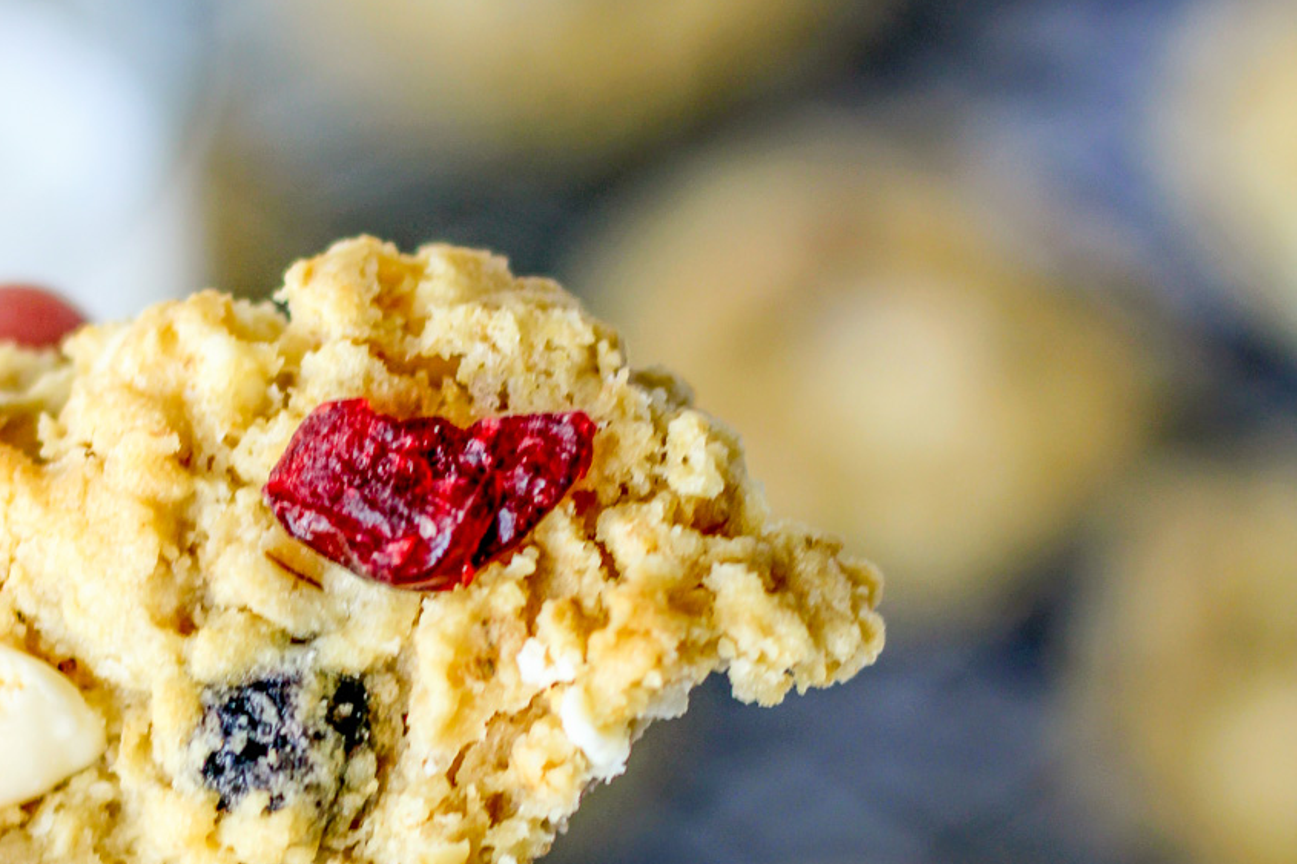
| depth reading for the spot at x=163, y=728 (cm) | 21.8 |
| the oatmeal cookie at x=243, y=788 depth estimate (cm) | 21.6 |
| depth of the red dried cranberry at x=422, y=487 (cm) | 21.2 |
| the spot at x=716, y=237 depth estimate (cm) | 45.2 |
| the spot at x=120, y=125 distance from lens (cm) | 36.2 |
